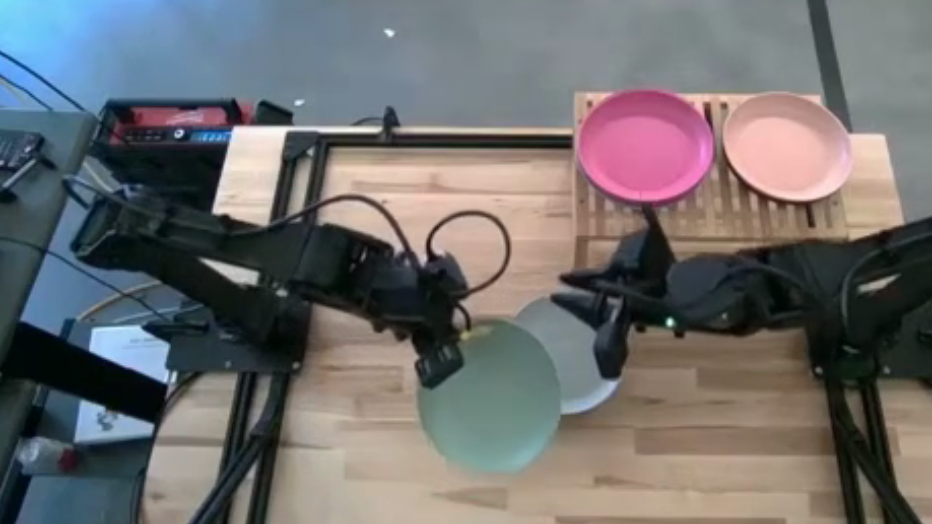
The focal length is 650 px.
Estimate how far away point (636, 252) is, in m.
0.618
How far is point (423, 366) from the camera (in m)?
0.745
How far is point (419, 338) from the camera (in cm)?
77.9
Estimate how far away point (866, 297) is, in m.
0.886
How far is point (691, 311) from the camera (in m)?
0.637
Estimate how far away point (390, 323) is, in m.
0.730
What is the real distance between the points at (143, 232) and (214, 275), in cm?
20.9
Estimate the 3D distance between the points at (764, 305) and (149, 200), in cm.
60.7
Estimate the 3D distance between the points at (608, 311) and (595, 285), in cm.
6.3
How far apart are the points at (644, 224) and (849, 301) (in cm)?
37.2
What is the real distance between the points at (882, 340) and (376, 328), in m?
0.685
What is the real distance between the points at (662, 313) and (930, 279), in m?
0.363
